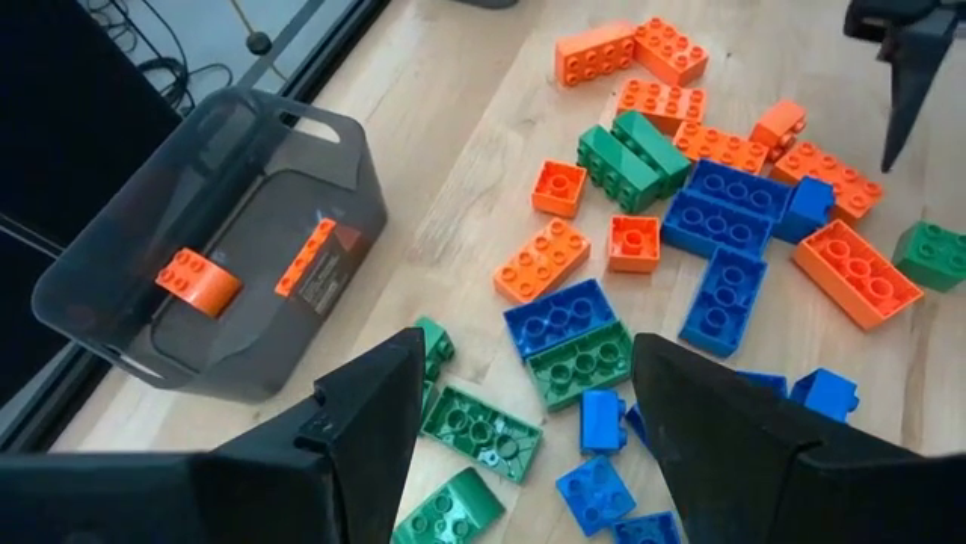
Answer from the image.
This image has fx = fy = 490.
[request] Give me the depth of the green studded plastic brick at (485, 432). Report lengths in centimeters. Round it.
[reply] 30 centimeters
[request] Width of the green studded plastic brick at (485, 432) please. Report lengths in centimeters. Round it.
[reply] 3 centimeters
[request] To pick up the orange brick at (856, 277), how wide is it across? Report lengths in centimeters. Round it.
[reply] 4 centimeters
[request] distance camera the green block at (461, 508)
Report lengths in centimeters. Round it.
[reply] 28 centimeters
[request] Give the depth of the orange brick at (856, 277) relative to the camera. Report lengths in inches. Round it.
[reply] 12 inches
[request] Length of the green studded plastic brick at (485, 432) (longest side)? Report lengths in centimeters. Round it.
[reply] 7 centimeters
